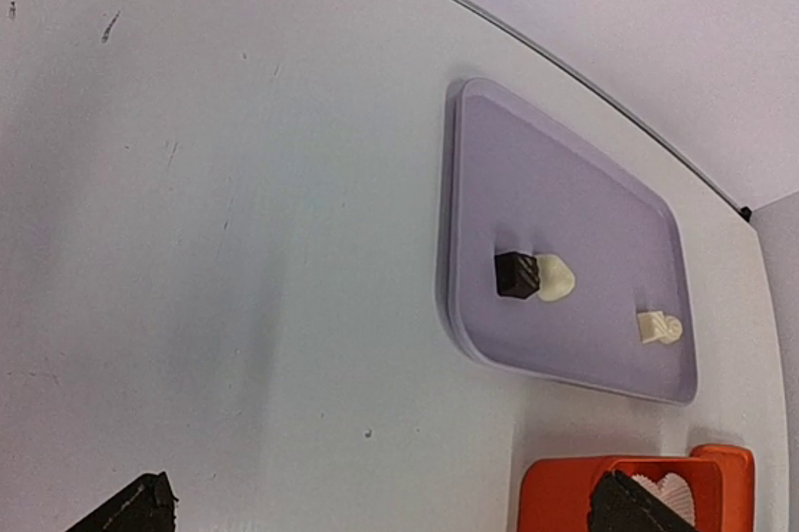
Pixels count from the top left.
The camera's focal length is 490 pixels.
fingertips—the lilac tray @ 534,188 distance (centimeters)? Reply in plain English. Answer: Estimated at 30.9 centimeters.
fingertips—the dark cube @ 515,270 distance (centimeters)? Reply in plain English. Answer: Estimated at 22.7 centimeters.
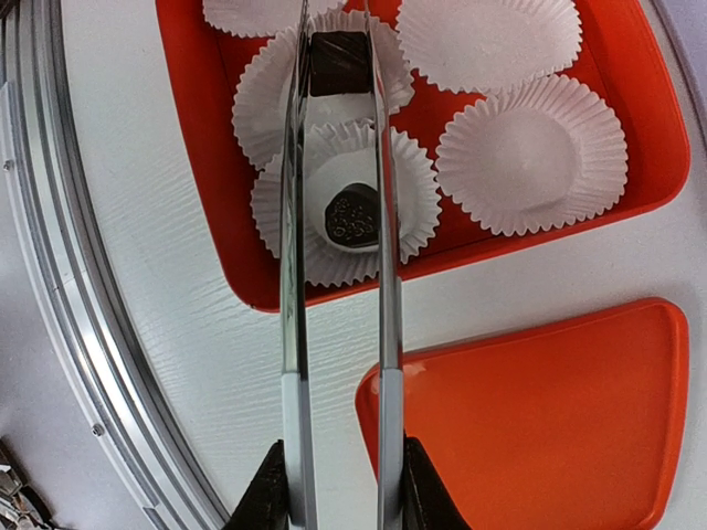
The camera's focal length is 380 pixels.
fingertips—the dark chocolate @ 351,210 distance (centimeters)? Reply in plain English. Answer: Estimated at 11.0 centimeters.
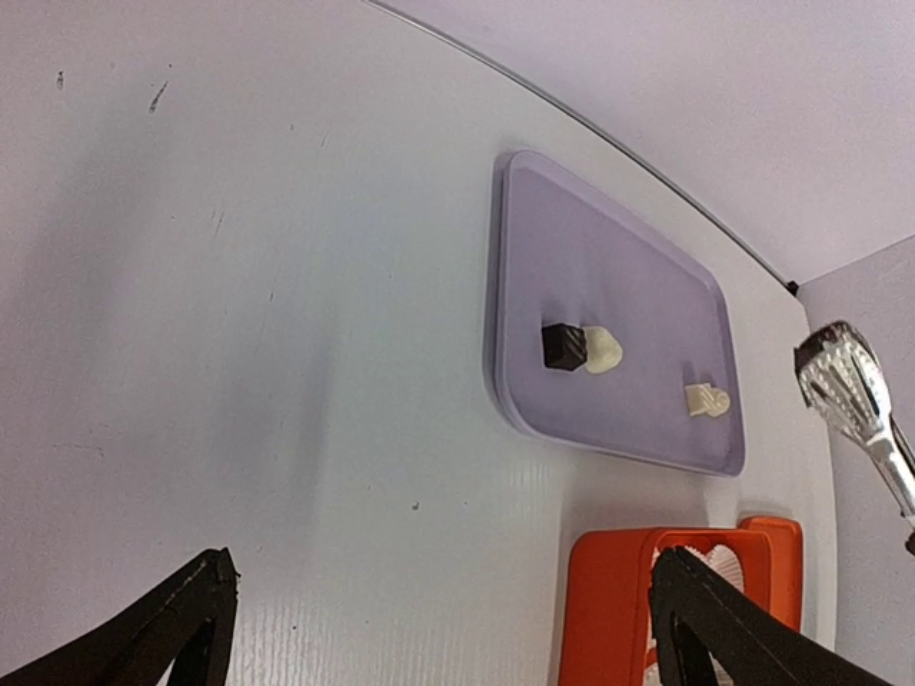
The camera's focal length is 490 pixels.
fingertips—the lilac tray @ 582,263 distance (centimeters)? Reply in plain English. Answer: Estimated at 30.6 centimeters.
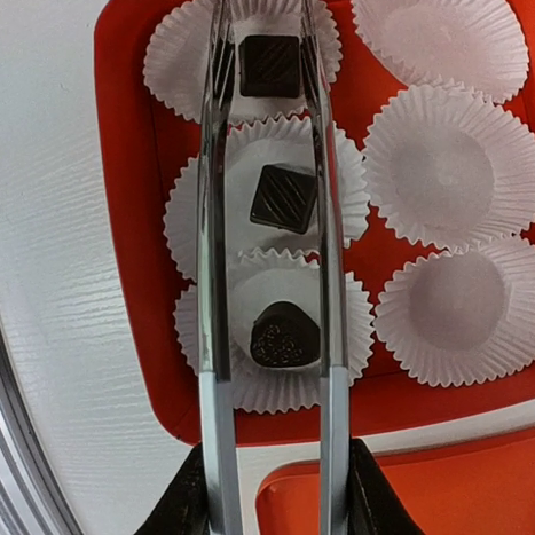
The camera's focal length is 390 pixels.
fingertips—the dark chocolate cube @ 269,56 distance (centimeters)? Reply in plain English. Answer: Estimated at 15.5 centimeters.
